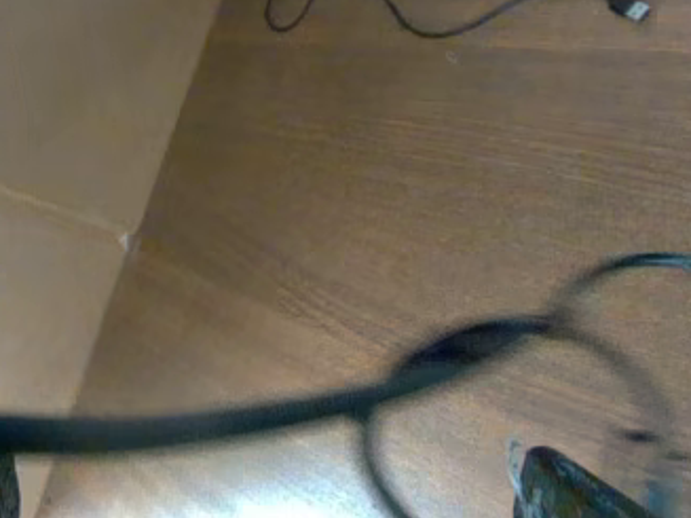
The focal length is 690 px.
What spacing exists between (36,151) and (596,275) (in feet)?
1.917

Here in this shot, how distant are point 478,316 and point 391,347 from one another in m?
0.080

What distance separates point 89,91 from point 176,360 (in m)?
0.324

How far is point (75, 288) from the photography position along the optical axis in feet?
2.640

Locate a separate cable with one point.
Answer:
[442, 32]

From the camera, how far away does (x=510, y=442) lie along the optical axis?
50.1 cm

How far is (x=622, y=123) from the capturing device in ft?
1.662

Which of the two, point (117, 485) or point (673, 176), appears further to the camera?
point (117, 485)

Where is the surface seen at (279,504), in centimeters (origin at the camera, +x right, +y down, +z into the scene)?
(-5.9, 21.5, 61.0)

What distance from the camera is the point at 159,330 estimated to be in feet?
2.525

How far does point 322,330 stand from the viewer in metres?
0.627

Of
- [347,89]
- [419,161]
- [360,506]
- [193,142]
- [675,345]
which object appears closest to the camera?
[675,345]

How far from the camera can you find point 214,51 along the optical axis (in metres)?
0.835

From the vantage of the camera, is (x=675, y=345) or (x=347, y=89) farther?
(x=347, y=89)

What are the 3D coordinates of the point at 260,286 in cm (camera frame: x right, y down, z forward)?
(-8.7, 2.7, 68.8)

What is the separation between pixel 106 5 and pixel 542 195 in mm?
530

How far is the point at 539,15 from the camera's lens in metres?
0.567

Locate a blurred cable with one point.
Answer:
(233, 415)

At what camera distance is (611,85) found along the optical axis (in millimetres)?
518
